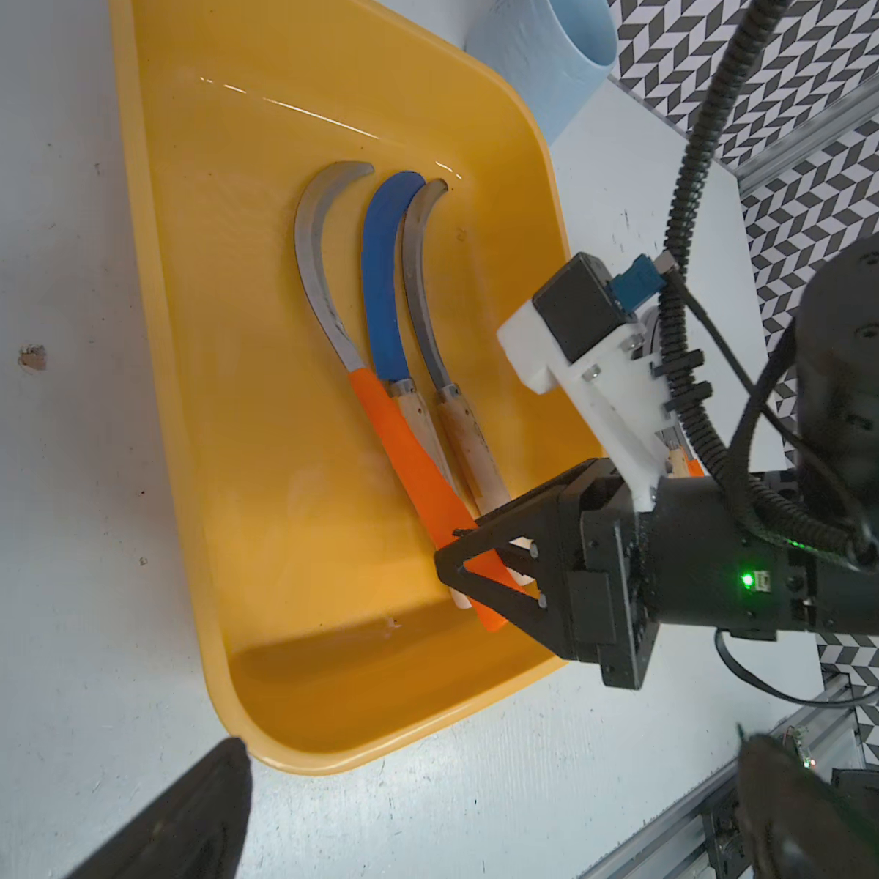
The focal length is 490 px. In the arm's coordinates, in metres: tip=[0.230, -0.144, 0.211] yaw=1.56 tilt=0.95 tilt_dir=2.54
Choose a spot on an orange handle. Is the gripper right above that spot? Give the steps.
Orange handle: pixel (440, 507)
Spot straight below the gripper: (219, 661)
Gap right in the image ≈ 0.092 m
Gap up in the image ≈ 0.073 m
Image right, in the arm's axes = (cos(yaw), sin(yaw)) = (cos(1.56), sin(1.56)) = (0.011, 1.000)
Image up, in the arm's axes = (-sin(yaw), cos(yaw)) = (-1.000, 0.011)
Move = gap right × image right + gap up × image up = 0.092 × (0.011, 1.000) + 0.073 × (-1.000, 0.011) = (-0.072, 0.093) m
New position = tip + move = (0.230, -0.144) + (-0.072, 0.093) = (0.158, -0.051) m
Distance to move = √((-0.072)² + 0.093²) = 0.118 m
Lined up (within 0.02 m)? 0.118 ≥ 0.02, so no
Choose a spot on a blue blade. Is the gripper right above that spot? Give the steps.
Blue blade: pixel (392, 199)
Spot straight below the gripper: (219, 661)
Gap right in the image ≈ 0.068 m
Gap up in the image ≈ 0.269 m
Image right, in the arm's axes = (cos(yaw), sin(yaw)) = (cos(1.56), sin(1.56)) = (0.011, 1.000)
Image up, in the arm's axes = (-sin(yaw), cos(yaw)) = (-1.000, 0.011)
Move = gap right × image right + gap up × image up = 0.068 × (0.011, 1.000) + 0.269 × (-1.000, 0.011) = (-0.268, 0.071) m
New position = tip + move = (0.230, -0.144) + (-0.268, 0.071) = (-0.038, -0.073) m
Distance to move = √((-0.268)² + 0.071²) = 0.277 m
Lined up (within 0.02 m)? 0.277 ≥ 0.02, so no
